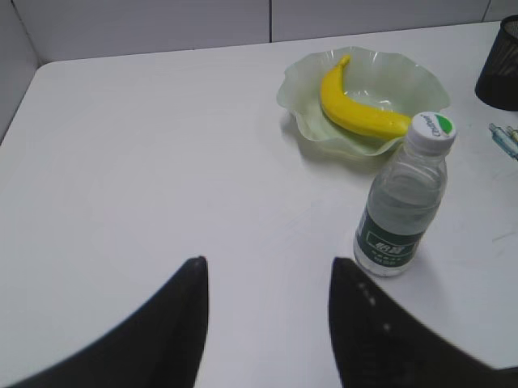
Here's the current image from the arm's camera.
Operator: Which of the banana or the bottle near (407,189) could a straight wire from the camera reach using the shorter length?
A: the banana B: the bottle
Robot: B: the bottle
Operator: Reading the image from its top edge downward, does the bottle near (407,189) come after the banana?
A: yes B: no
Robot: A: yes
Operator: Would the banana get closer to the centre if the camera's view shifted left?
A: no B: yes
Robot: A: no
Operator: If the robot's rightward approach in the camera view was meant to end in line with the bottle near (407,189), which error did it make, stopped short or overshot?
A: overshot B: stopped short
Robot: B: stopped short
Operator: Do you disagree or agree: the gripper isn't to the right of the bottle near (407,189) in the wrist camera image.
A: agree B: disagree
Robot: A: agree
